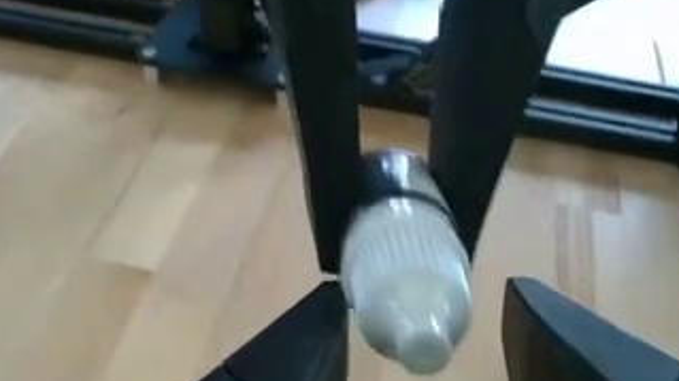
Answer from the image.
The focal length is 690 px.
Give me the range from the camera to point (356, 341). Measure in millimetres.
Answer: Approximately 385 mm.
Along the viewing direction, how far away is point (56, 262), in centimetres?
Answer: About 41.1 cm from the camera.
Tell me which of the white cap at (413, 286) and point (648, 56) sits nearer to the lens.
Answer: The white cap at (413, 286).
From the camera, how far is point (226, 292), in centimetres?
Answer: 40.4 cm, roughly.
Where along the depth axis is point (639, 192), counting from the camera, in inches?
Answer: About 19.2 in.
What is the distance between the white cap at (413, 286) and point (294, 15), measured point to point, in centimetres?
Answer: My estimate is 4.4 cm.
